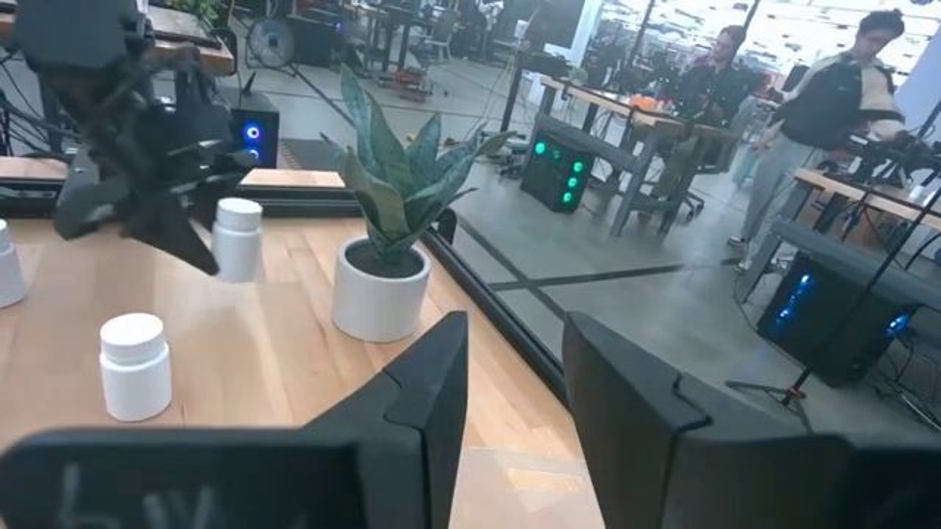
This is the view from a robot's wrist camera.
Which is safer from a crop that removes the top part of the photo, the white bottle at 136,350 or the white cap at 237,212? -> The white bottle.
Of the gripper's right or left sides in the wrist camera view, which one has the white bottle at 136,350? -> Left.
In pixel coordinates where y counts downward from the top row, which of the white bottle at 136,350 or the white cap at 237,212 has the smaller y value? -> The white cap.
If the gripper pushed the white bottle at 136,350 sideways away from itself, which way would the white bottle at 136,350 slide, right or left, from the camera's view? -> Left.
